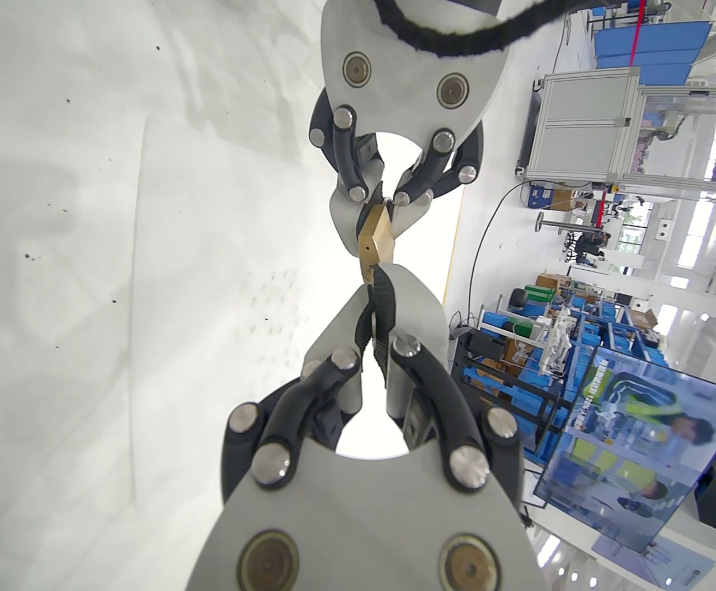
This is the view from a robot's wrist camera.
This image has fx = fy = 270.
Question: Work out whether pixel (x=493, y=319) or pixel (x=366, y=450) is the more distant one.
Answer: Pixel (x=493, y=319).

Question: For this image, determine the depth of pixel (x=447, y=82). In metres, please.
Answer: About 0.11 metres.

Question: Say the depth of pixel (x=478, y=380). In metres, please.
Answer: About 2.62 metres.

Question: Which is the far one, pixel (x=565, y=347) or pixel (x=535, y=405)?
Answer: Pixel (x=565, y=347).

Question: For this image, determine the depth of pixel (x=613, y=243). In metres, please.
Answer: About 5.55 metres.

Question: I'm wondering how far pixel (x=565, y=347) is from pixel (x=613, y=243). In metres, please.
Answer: About 4.67 metres.

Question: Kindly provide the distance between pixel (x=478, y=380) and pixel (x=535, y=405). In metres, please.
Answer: About 0.51 metres.

